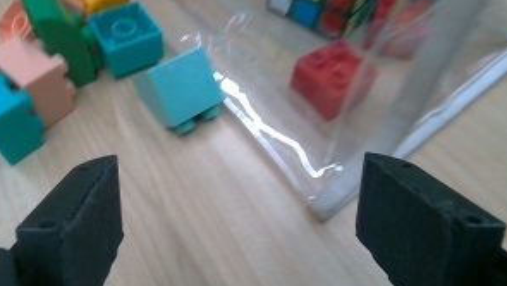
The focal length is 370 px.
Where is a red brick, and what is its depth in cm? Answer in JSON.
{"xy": [332, 74], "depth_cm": 18.9}
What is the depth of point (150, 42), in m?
0.199
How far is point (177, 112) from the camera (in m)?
0.177
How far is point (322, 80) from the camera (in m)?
0.189
